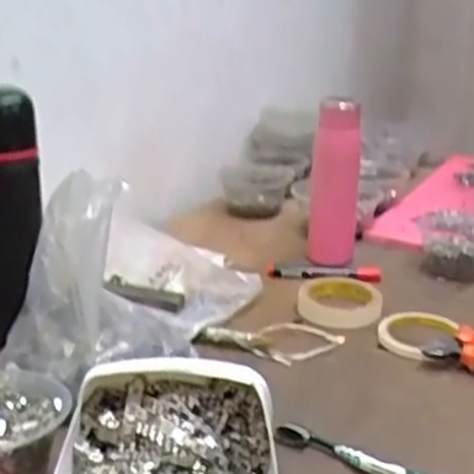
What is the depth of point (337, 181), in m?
1.002
